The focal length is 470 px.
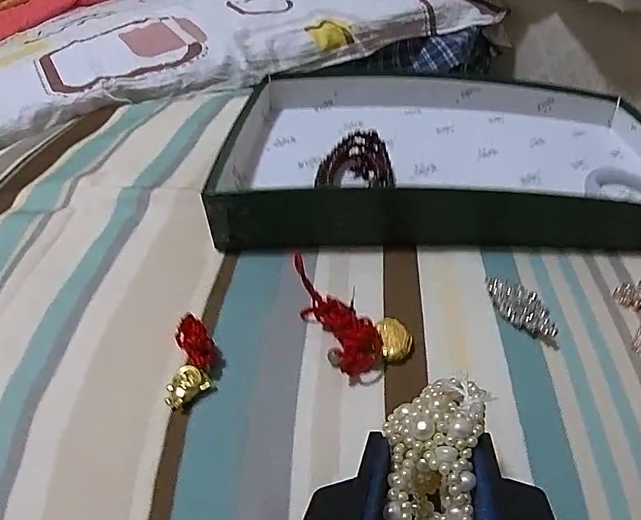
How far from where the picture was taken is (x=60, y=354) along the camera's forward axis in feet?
0.627

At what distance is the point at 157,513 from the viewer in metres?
0.133

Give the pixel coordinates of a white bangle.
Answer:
(622, 180)

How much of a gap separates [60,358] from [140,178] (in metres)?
0.161

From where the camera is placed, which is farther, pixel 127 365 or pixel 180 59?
pixel 180 59

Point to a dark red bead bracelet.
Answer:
(353,162)

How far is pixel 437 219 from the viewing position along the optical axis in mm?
224

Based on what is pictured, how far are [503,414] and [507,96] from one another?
31.8cm

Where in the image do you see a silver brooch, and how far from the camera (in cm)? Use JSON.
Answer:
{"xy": [523, 306], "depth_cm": 18.9}

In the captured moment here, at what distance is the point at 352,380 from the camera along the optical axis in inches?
6.75

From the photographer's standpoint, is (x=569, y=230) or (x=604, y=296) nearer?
(x=604, y=296)

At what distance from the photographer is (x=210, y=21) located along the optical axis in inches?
27.80

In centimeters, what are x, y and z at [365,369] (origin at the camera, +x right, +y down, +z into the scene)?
(1.6, 4.1, 17.3)

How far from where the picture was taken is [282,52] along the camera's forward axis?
687 mm

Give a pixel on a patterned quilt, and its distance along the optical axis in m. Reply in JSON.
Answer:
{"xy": [87, 54], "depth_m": 0.601}

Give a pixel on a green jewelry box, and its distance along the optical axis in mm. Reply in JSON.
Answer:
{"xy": [475, 226], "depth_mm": 225}

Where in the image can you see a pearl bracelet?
(430, 473)

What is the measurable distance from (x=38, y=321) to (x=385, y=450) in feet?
0.639

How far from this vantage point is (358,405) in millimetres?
162

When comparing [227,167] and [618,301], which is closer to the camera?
[618,301]

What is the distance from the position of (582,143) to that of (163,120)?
1.206 ft

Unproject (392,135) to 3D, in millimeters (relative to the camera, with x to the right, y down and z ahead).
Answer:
(51, -95, 347)

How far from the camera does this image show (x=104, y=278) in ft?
0.759
